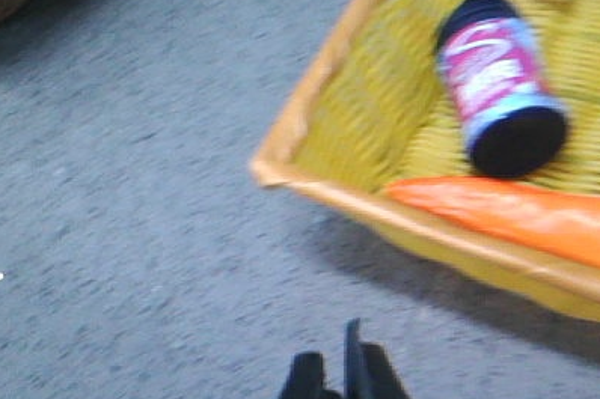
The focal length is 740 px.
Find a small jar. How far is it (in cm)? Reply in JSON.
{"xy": [499, 85], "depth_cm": 32.8}
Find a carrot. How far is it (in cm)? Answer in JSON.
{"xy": [566, 229], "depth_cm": 29.8}
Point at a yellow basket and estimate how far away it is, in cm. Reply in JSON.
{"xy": [347, 18], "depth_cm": 34.1}
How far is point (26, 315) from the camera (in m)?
0.323
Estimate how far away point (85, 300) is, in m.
0.327
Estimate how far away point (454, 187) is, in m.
0.318
